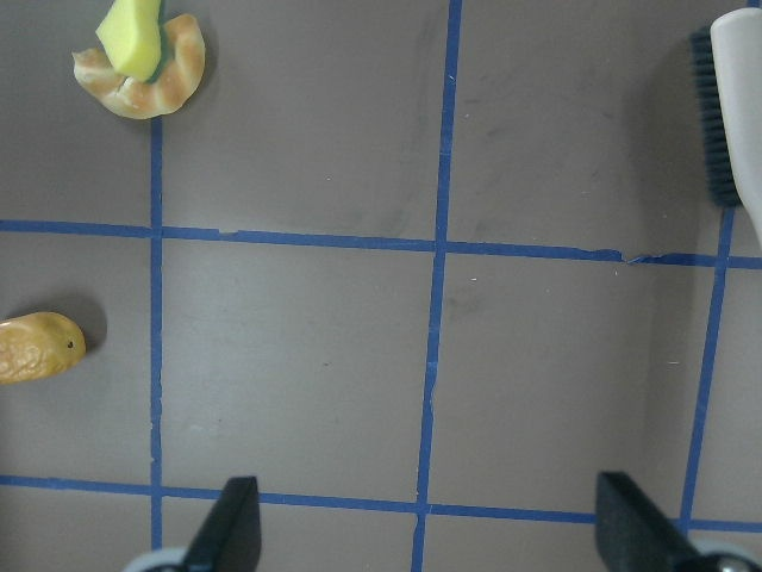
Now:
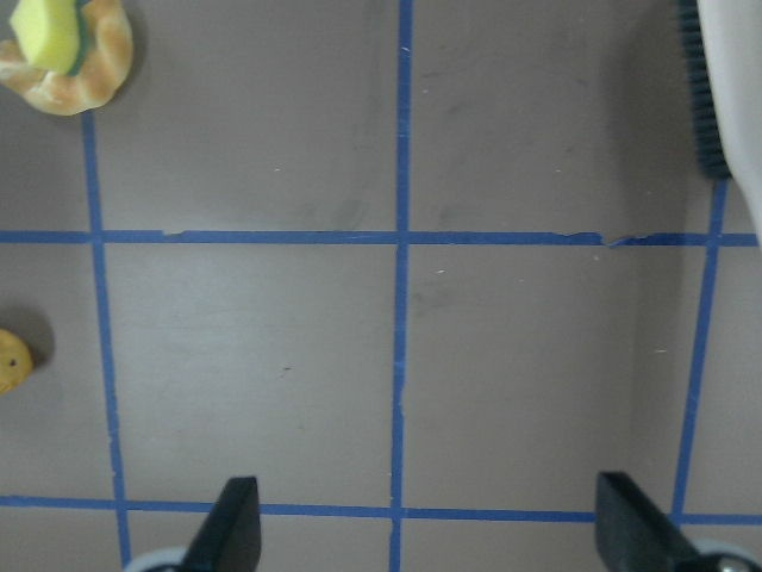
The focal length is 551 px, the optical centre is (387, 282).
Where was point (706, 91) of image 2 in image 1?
[718, 127]
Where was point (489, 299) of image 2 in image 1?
[517, 307]
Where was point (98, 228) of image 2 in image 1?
[158, 224]
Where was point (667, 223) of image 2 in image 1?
[681, 244]
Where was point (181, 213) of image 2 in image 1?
[238, 215]
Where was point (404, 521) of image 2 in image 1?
[428, 516]
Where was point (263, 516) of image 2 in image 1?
[293, 508]
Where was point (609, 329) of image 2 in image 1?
[625, 339]
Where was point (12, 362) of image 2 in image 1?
[69, 344]
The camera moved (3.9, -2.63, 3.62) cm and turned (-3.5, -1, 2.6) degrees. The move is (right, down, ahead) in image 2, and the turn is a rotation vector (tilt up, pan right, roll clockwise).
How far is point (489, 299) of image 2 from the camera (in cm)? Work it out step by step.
Match in image 1: (517, 307)
Lens distortion: small
Corrected for the turn = (517, 307) rotated by (3.5, 1, -2.6) degrees = (527, 267)
Shift in x = 527 − 489 = 38 px
Pixels from centre = 527 − 387 = 140 px
Depth = (focal length × move right − pixels from centre × move ahead) ÷ shift = (551 × 3.9 − 140 × 3.62) ÷ 38 = (2148.9 − 506.8) ÷ 38 = 1642.1 ÷ 38 = 43.2 cm
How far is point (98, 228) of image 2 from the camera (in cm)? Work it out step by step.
Match in image 1: (158, 224)
Lens distortion: small
Corrected for the turn = (158, 224) rotated by (3.5, 1, -2.6) degrees = (164, 201)
Shift in x = 164 − 98 = 66 px
Pixels from centre = 164 − 387 = -223 px
Depth = (focal length × move right − pixels from centre × move ahead) ÷ shift = (551 × 3.9 − (-223) × 3.62) ÷ 66 = (2148.9 − (-807.26)) ÷ 66 = 2956.16 ÷ 66 = 44.8 cm
